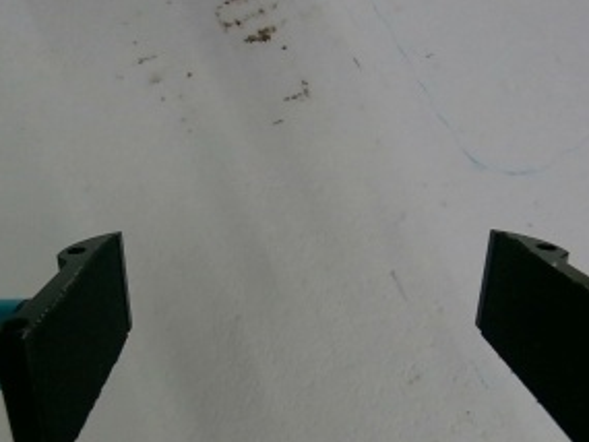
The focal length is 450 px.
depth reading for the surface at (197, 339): 173 millimetres.
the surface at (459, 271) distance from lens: 208 millimetres.
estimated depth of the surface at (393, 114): 218 millimetres.
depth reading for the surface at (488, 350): 203 millimetres.
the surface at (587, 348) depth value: 77 millimetres.
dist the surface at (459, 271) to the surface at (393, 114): 79 millimetres.
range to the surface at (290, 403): 177 millimetres.
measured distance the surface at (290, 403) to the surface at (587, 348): 123 millimetres.
